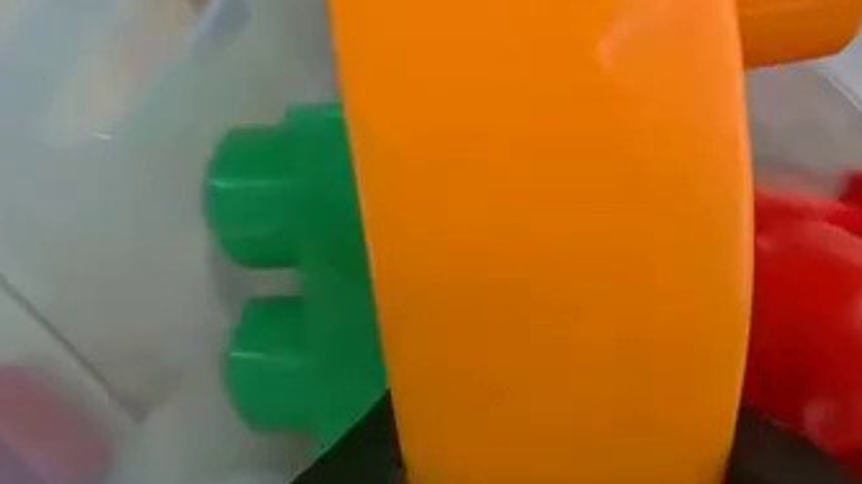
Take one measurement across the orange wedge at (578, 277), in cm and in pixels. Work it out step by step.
Real span ≈ 3.6 cm
Opposite edges: (379, 306), (751, 253)
Span in pixels = √((751 - 379)² + (306 - 253)²) = 376 px
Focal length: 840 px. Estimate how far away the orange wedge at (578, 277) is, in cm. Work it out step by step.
Depth = focal length · real span / span in pixels = 840 · 3.6 / 376 = 8.0 cm
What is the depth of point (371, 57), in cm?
7.4
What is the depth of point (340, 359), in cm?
14.3
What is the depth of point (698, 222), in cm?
7.9
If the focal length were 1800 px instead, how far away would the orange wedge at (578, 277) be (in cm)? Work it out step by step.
Depth = focal length · real span / span in pixels = 1800 · 3.6 / 376 = 17.2 cm
